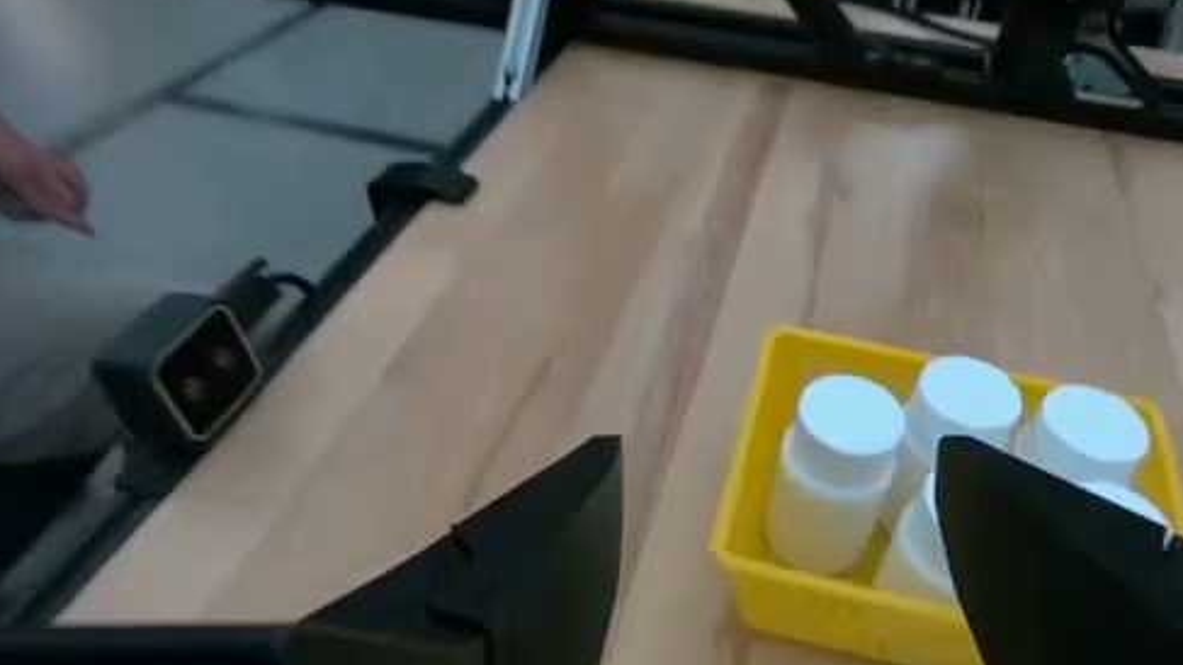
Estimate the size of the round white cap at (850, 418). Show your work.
Actual span ≈ 3.9 cm
Edges: (844, 485), (855, 376)
Span in the image = sqrt((855 - 844)^2 + (485 - 376)^2) = 110 px
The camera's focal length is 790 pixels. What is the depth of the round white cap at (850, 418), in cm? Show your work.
Distance = focal length * actual span / span in the image = 790 * 3.9 / 110 = 28.0 cm
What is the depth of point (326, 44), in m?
2.463
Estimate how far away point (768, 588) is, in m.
0.254
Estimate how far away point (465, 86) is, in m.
2.298
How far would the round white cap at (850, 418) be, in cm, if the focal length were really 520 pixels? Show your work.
Distance = focal length * actual span / span in the image = 520 * 3.9 / 110 = 18.4 cm
